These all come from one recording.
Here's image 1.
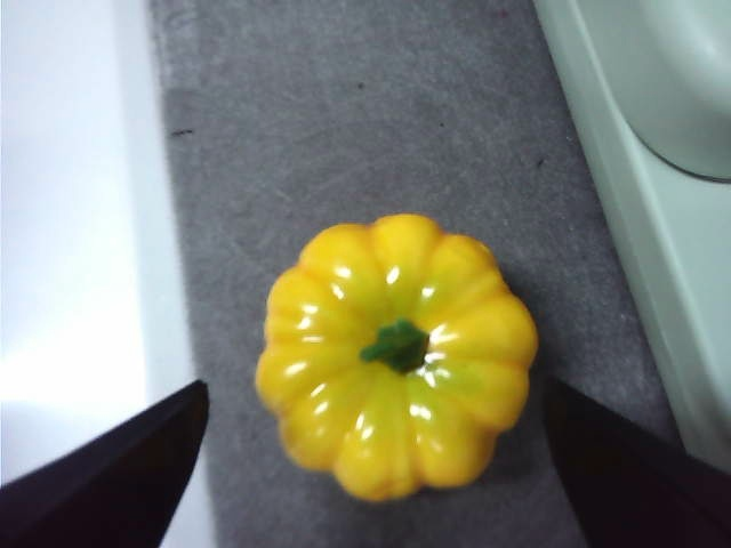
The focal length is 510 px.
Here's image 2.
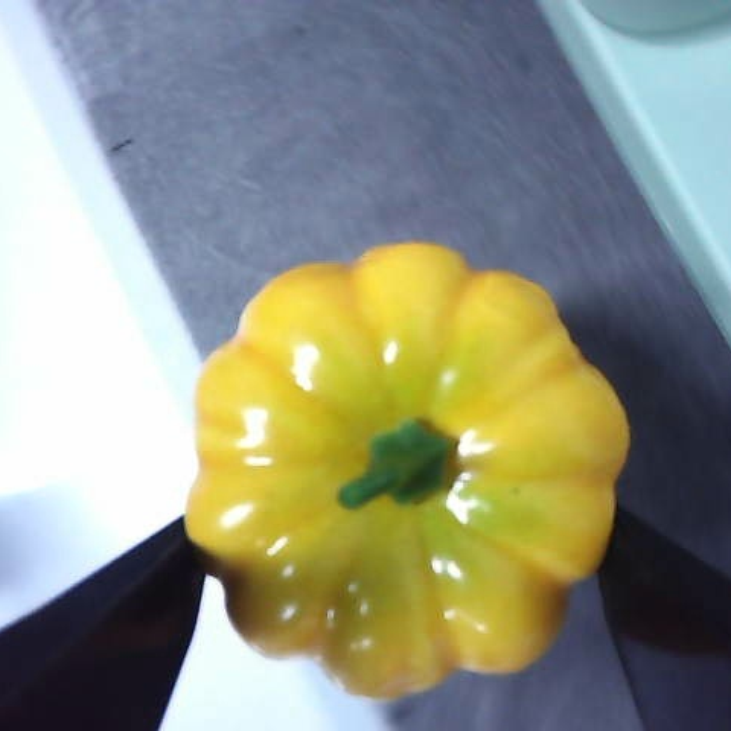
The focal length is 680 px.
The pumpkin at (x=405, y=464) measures 6.9 cm across.
